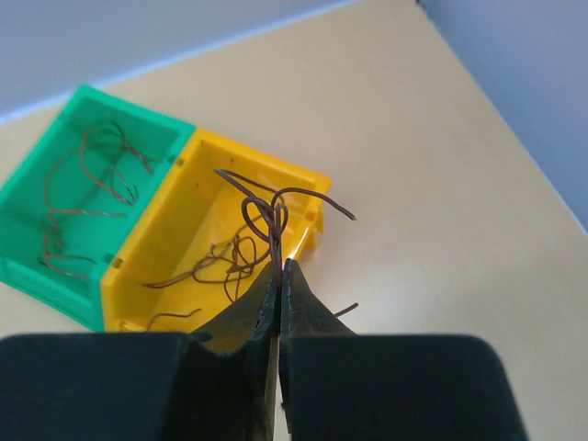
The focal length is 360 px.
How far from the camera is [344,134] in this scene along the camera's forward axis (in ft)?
1.25

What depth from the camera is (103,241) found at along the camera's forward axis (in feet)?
1.13

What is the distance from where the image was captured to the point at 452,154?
36.7 centimetres

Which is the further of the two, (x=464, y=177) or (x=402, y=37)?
(x=402, y=37)

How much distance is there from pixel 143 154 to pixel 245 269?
15.4 cm

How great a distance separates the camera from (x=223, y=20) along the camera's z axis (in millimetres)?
425

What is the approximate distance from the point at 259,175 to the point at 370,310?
150 mm

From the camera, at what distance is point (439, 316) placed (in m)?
0.31

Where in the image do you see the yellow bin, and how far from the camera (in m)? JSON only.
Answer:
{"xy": [277, 167], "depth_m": 0.280}

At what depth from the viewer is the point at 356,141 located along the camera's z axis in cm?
37.8

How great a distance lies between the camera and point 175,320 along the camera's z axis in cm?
31.1

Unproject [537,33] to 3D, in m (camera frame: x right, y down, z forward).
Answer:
(0.231, -0.181, 0.342)

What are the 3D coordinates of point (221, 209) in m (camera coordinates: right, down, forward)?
(-0.071, -0.014, 0.349)

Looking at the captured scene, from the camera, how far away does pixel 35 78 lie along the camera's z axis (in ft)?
1.30

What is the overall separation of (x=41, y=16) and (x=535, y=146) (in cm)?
51.0

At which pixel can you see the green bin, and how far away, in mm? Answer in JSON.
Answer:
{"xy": [120, 103], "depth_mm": 310}

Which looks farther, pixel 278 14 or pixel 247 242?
pixel 278 14

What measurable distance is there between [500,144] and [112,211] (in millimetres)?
397

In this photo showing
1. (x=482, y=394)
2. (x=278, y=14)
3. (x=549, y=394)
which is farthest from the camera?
(x=278, y=14)
